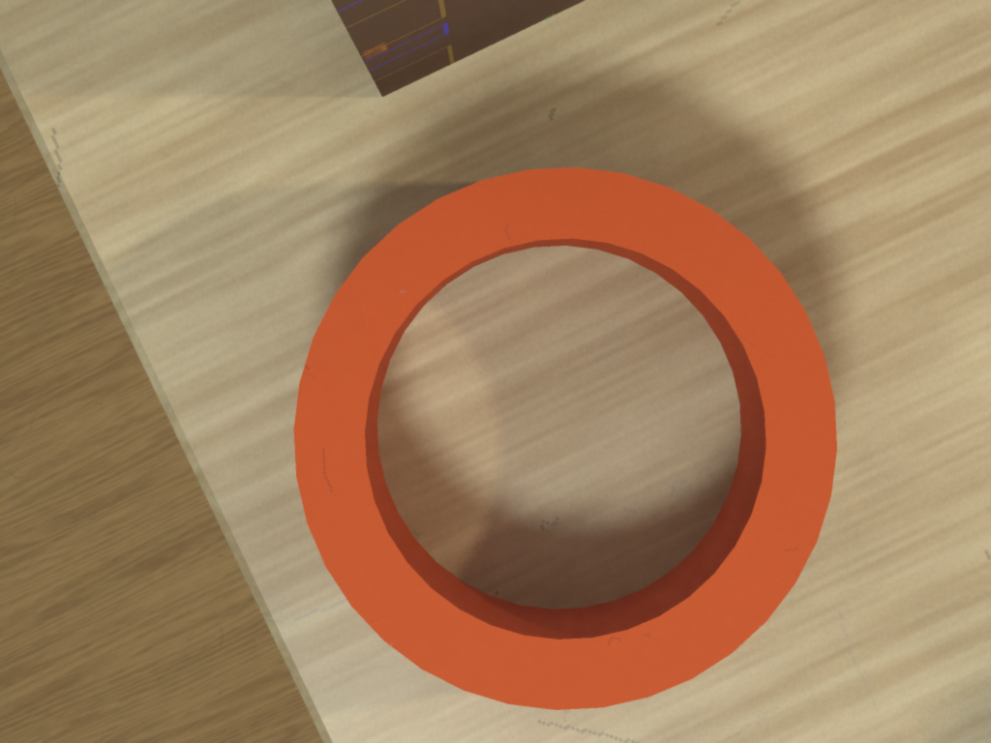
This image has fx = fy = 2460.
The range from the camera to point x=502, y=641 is 46.6 cm.
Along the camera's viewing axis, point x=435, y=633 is 46.6 cm out.
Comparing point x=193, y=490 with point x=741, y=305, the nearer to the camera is point x=741, y=305.
